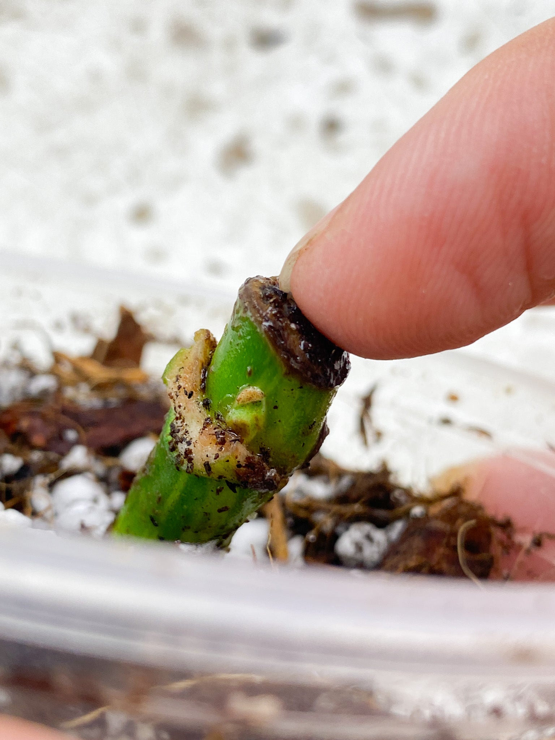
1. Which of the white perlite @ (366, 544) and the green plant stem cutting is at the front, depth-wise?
the green plant stem cutting
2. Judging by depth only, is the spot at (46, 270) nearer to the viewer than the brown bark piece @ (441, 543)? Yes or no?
No.
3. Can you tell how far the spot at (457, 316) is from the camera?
4.6 inches, roughly.
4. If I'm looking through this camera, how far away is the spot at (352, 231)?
About 4.5 inches from the camera.
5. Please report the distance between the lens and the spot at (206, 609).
3.8 inches from the camera.
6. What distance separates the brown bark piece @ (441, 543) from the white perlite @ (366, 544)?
Looks like 0.4 inches.
